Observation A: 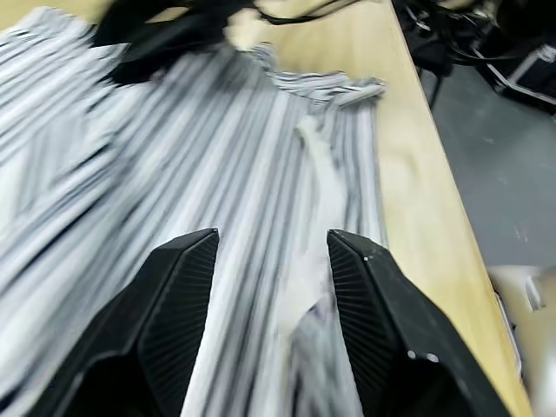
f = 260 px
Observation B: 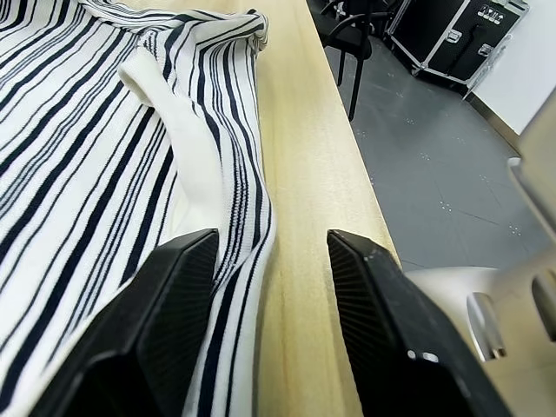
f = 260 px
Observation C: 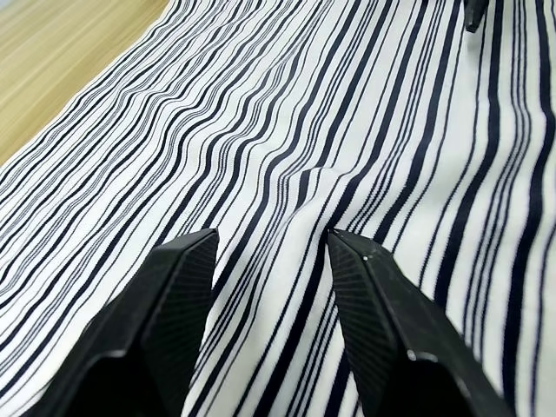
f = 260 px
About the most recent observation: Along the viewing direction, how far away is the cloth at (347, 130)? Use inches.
5.3

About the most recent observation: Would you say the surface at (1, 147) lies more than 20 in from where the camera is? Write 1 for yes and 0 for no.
0

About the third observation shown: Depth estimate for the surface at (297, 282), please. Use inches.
4.0

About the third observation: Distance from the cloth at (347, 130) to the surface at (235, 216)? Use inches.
2.8

